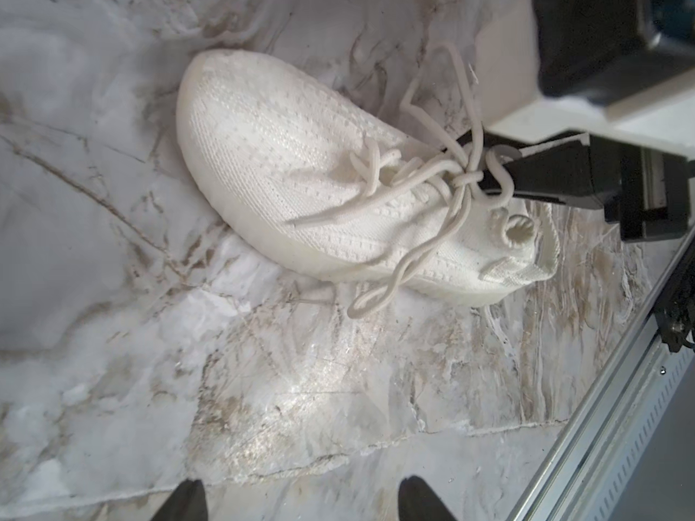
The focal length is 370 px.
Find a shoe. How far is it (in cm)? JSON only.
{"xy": [358, 205], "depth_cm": 18.2}
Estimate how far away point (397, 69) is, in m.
0.24
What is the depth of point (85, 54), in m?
0.16
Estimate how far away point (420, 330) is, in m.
0.26
